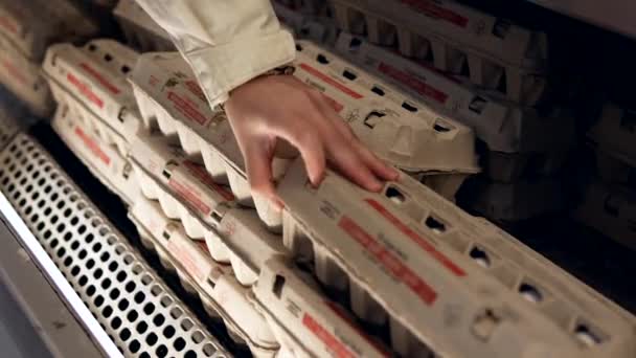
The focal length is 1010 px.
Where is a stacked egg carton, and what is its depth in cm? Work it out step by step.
Pixel: (353, 105)
Edge pixels: (139, 105), (472, 146)
Span in the image = sqrt((472 - 139)^2 + (146 - 105)^2) = 336 px
Real span ≈ 29.9 cm
Depth = focal length * real span / span in the image = 1010 * 29.9 / 336 = 89.9 cm
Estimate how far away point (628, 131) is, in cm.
90.5
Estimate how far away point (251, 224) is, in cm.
88.5
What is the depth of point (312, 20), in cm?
115.7
